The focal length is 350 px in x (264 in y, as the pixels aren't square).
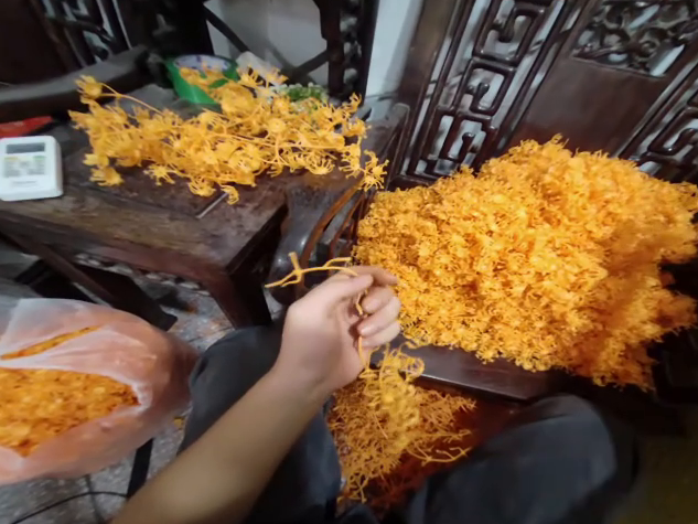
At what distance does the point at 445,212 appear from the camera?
509 mm

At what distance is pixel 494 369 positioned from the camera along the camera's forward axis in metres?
0.477

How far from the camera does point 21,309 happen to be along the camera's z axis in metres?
0.562

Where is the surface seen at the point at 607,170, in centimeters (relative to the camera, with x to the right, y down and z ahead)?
(33.4, -15.3, 44.0)

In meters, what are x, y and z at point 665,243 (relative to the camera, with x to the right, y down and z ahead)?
(0.448, -0.033, 0.458)

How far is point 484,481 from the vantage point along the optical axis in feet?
1.181

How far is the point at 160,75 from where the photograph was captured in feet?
1.970

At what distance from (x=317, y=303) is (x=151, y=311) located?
709 millimetres

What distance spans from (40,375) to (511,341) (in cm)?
68.2

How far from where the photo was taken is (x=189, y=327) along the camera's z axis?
856 millimetres

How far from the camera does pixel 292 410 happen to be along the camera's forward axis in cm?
23.8

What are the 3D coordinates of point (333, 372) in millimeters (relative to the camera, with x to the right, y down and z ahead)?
(-10, 105, 238)

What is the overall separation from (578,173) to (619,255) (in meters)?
0.149

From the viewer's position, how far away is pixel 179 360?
2.044ft

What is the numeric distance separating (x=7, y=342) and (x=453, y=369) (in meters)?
0.659

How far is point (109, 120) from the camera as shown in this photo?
0.442 metres
